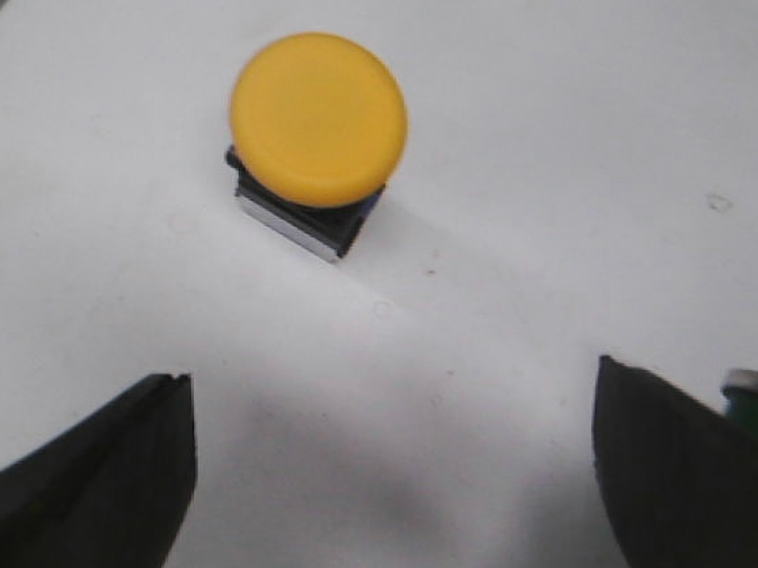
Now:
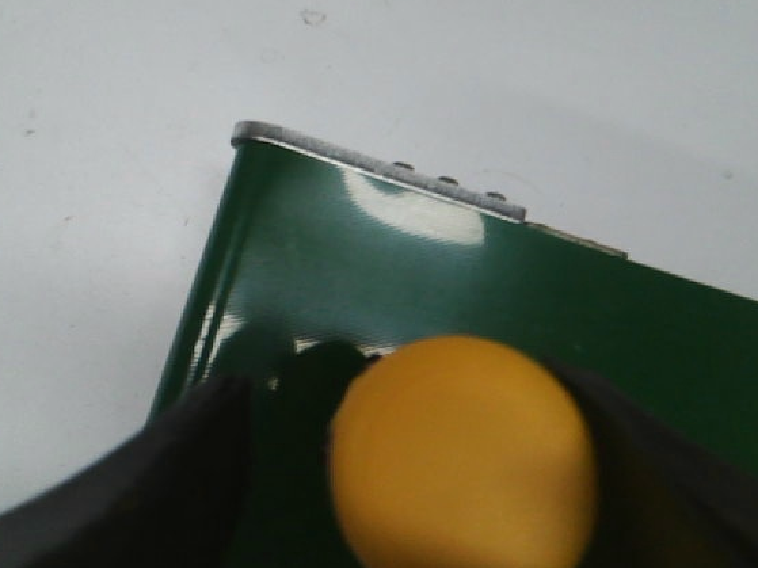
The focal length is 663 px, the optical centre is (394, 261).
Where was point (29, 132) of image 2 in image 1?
[431, 274]
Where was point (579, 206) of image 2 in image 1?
out of view
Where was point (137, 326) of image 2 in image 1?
[498, 507]
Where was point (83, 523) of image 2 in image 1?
on the gripper
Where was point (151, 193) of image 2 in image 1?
[534, 362]
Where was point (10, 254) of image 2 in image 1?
[392, 400]
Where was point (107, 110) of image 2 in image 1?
[508, 265]
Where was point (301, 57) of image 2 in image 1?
[702, 244]
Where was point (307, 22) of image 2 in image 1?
[713, 208]
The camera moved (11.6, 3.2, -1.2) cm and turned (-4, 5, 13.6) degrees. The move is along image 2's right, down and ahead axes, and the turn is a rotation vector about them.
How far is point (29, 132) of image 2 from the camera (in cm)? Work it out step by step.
Same point in image 1: (431, 274)
Lens distortion: small
Without the rotation = (431, 274) rotated by (4, -5, -13.6) degrees = (370, 226)
Shift in x = 370 - 29 = 341 px
Pixels from centre = 370 - 394 = -24 px
Depth = (focal length * move right - pixels from centre * move ahead) / shift = (663 * 11.6 - (-24) * (-1.2)) / 341 = (7690.8 - 28.8) / 341 = 7662 / 341 = 22.5 cm
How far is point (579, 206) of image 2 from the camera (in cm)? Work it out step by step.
Same point in image 1: out of view, so can't triangulate
Depth ~ 26.8 cm
